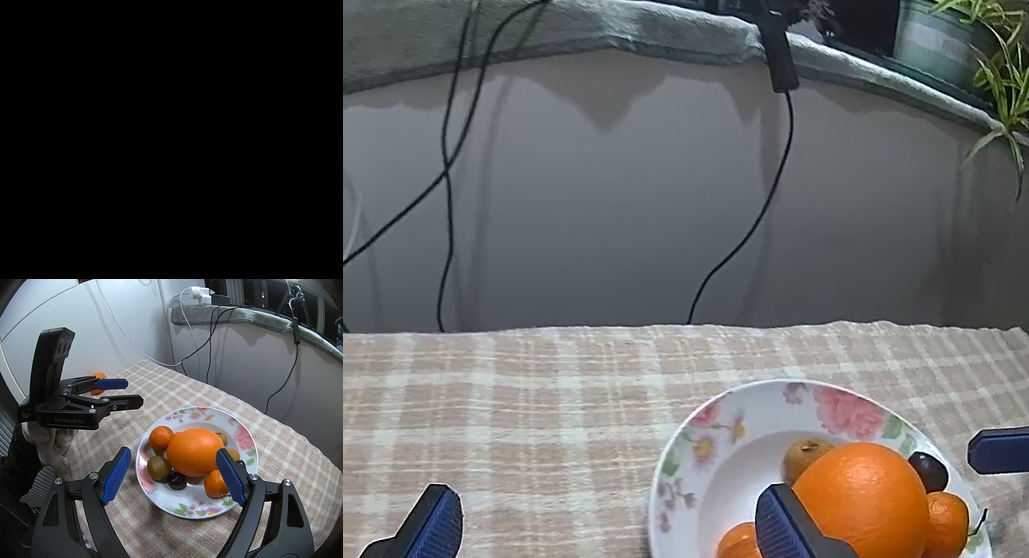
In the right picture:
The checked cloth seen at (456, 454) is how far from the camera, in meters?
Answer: 0.207 m from the camera.
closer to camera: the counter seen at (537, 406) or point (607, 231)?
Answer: The counter seen at (537, 406) is closest.
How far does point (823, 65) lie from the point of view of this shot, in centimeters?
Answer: Maybe 41.1 cm.
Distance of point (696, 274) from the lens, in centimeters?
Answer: Roughly 51.1 cm from the viewpoint.
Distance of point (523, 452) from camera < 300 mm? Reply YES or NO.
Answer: YES
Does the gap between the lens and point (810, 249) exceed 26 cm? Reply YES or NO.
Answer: YES
